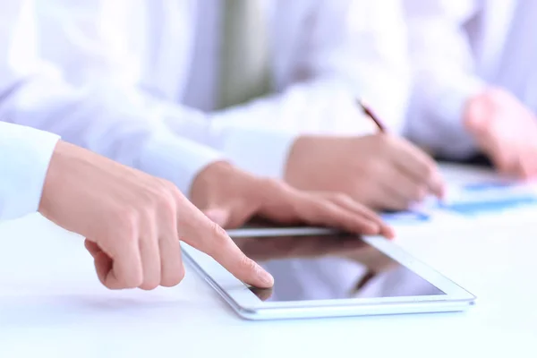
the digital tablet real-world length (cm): 22.1
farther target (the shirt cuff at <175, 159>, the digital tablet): shirt cuff
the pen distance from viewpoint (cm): 115.6
